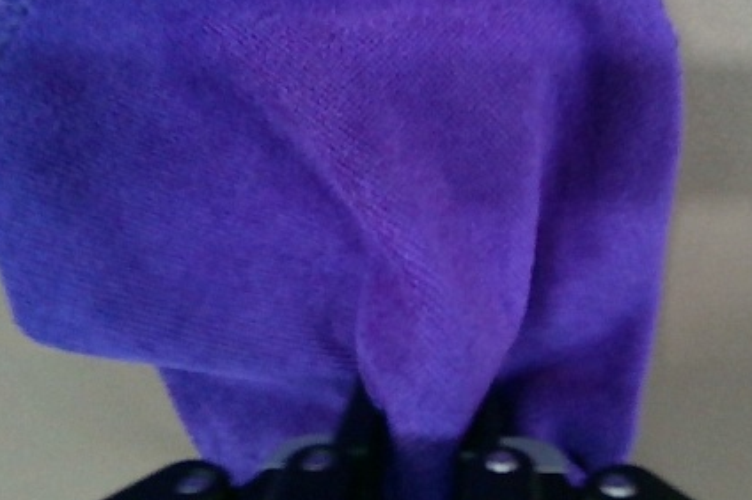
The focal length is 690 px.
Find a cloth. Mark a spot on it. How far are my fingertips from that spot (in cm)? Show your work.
Where the fingertips would meet: at (430, 412), depth ≈ 16.4 cm
Cloth: at (320, 80), depth ≈ 12.3 cm
Ahead = object depth - fingertip depth = 12.3 - 16.4 = -4.1 cm
Right of the fingertips ≈ -1.7 cm
Down from the fingertips ≈ -7.4 cm
Distance = √(ahead² + right² + down²) = √((-4.1)² + (-1.7)² + (-7.4)²) = 8.6 cm
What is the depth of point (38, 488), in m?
0.175
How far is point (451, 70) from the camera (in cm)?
12.5
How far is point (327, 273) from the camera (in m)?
0.134
